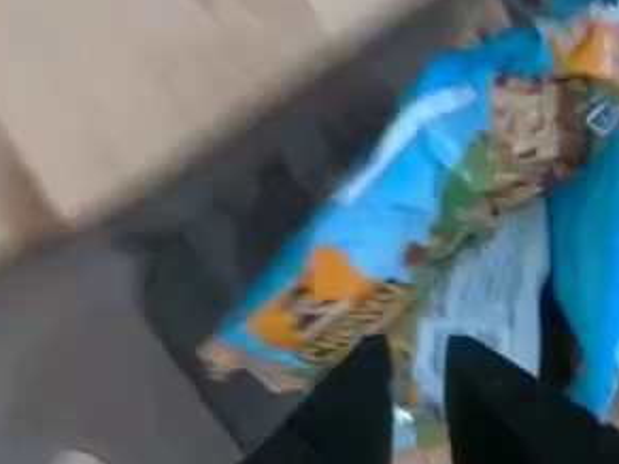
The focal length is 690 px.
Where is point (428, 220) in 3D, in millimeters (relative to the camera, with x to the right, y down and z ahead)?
(27, -3, 155)

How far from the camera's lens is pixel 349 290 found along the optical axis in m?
0.16

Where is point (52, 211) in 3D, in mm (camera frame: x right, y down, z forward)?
(-77, -6, 214)

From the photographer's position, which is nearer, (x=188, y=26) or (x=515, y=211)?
(x=515, y=211)

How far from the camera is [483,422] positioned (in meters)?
0.08

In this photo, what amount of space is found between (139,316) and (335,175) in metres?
0.07

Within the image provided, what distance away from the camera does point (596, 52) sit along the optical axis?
137 millimetres

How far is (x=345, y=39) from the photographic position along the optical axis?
19.7cm

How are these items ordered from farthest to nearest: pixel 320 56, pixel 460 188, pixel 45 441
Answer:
pixel 45 441 > pixel 320 56 > pixel 460 188

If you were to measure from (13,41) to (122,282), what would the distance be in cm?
7.7

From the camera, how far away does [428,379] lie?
6.80 inches

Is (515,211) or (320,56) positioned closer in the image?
(515,211)

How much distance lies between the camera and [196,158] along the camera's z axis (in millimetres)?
206

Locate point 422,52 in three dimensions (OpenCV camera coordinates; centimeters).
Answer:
(3.2, -5.1, 19.5)

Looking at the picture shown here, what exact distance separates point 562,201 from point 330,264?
0.06 m

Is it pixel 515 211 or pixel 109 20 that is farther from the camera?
pixel 109 20

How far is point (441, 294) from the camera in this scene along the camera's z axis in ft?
0.54

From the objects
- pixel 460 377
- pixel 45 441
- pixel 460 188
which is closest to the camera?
pixel 460 377

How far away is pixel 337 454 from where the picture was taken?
0.07 meters

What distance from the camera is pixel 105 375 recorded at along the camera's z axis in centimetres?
22.0

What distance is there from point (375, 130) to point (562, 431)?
5.41 inches

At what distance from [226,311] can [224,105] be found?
2.42 inches

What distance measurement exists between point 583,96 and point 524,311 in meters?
0.05
